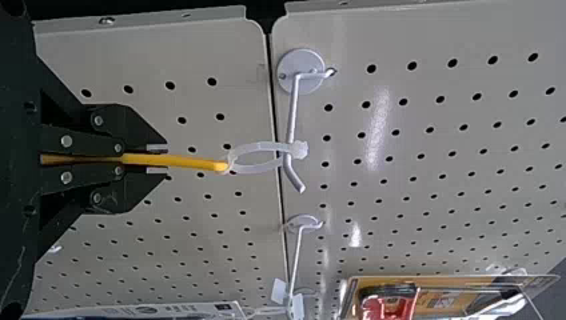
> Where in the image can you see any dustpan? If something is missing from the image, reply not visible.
not visible
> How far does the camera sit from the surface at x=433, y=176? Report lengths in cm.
It's 27.9 cm away.
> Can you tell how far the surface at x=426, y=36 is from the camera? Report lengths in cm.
Close to 18.9 cm.
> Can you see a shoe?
nope
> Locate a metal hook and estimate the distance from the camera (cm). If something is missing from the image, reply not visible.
x=291, y=120, 16.7 cm
